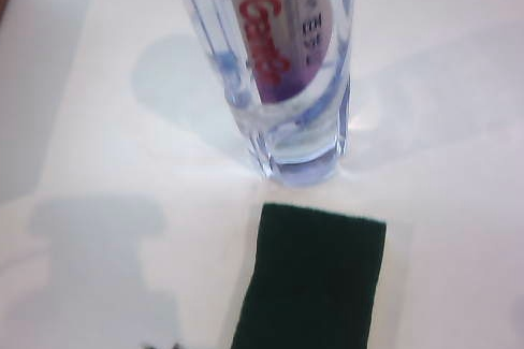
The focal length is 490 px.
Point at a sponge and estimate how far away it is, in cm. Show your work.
Position in the image: (309, 305)
Edges: (244, 299), (370, 320)
Apparent size = sqrt((370 - 244)^2 + (320 - 299)^2) = 128 px
Physical size ≈ 6.6 cm
Depth = focal length * physical size / apparent size = 490 * 6.6 / 128 = 25.3 cm
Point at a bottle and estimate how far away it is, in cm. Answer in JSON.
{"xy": [276, 47], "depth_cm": 16.2}
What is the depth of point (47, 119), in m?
0.38
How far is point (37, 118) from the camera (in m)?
0.38
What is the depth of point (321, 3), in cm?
14.7
